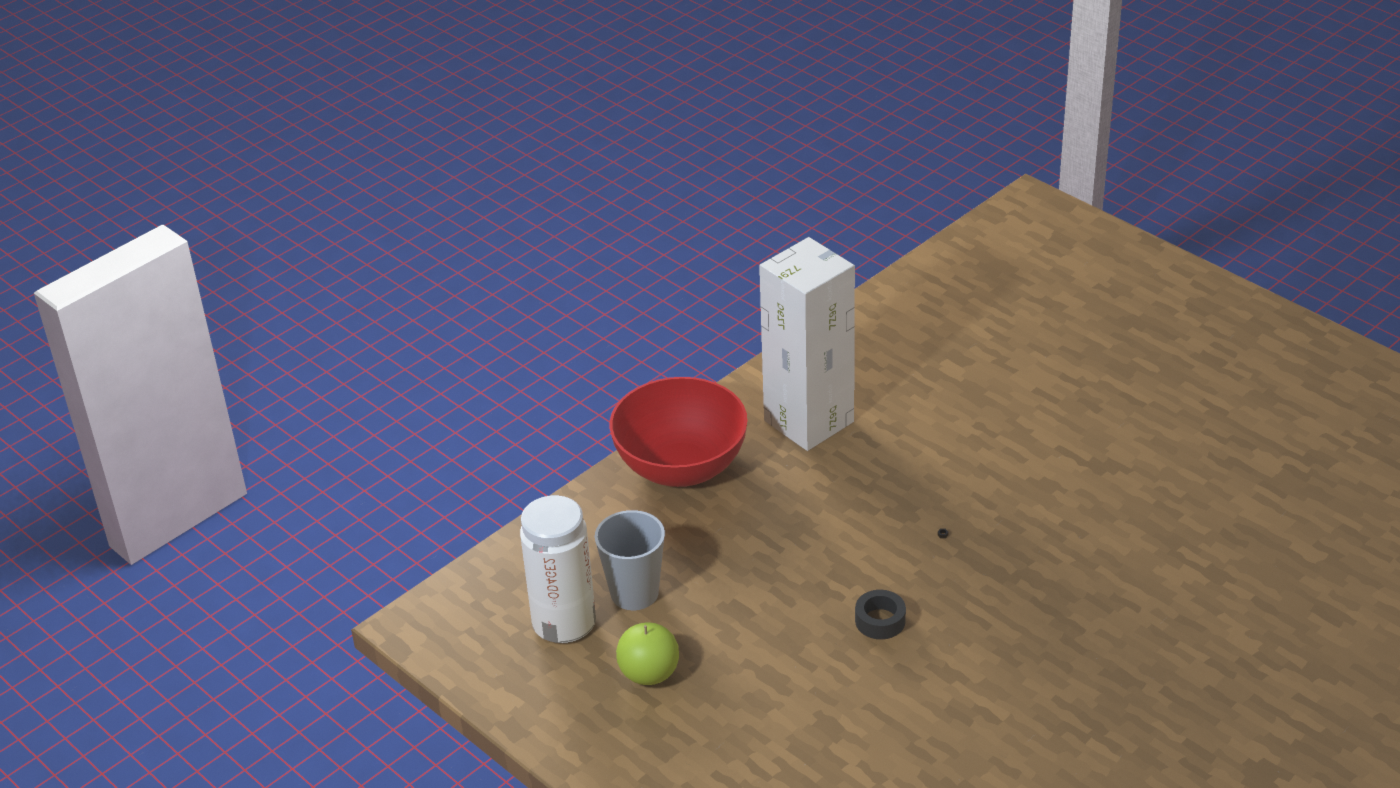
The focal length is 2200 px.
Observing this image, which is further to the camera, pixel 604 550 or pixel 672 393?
pixel 672 393

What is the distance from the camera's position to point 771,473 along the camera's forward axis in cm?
231.9

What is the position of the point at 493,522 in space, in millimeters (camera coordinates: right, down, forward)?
(-342, 213, 3642)

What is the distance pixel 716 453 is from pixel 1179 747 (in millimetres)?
592

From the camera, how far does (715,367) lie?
3.925 meters

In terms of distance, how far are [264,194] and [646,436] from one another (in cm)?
224.6

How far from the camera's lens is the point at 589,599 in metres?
2.124

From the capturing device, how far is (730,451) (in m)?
2.263

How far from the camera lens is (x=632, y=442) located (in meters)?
2.337

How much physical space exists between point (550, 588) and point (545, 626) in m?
0.056

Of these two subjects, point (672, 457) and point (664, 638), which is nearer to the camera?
point (664, 638)

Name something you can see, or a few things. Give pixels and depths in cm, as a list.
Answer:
- cup (631, 557): 211.5 cm
- box (808, 342): 224.9 cm

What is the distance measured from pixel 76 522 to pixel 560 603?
1.826 m

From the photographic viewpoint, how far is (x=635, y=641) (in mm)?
2069

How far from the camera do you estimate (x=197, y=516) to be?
143.89 inches

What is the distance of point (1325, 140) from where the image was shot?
438.8 centimetres

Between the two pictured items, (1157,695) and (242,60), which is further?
(242,60)

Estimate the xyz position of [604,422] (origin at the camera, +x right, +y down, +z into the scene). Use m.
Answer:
(-0.166, 0.049, 3.823)
